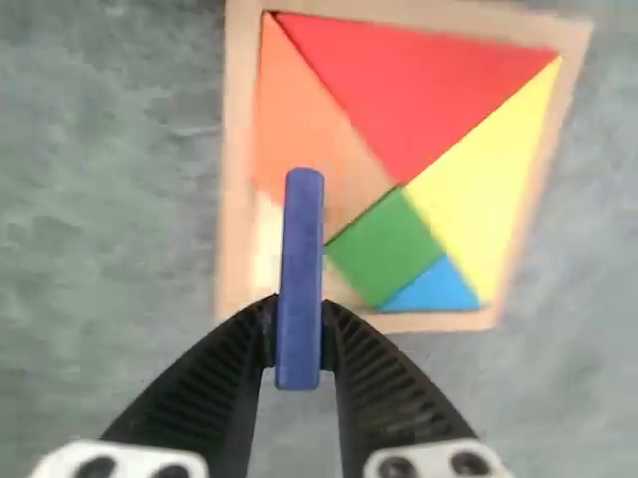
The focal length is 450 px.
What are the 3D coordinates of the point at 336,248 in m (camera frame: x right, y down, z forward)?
(0.008, 0.005, 0.163)

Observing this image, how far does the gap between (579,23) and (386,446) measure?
0.17 m

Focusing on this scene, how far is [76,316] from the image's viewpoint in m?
0.15

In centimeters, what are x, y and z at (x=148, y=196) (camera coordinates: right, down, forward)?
(-5.4, -1.2, 14.7)

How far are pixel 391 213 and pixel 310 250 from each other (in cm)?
5.5

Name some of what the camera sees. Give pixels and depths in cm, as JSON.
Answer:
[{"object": "green square", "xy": [384, 245], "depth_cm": 16.9}, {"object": "tray", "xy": [239, 148], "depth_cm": 14.2}, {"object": "small light-blue triangle", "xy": [434, 289], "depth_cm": 18.4}]

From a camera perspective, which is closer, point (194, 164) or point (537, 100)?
point (194, 164)

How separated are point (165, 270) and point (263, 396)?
0.07 m

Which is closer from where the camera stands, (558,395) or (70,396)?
(70,396)

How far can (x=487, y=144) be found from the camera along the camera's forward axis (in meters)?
0.17

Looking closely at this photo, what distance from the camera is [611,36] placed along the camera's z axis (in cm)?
17.2

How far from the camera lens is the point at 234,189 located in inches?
5.78

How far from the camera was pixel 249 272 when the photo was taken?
0.536 ft

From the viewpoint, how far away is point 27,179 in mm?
135

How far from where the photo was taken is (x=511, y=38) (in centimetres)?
15.7

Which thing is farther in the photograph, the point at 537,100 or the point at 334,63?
the point at 537,100

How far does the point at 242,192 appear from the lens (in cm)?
14.8

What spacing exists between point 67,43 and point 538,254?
19.6 centimetres
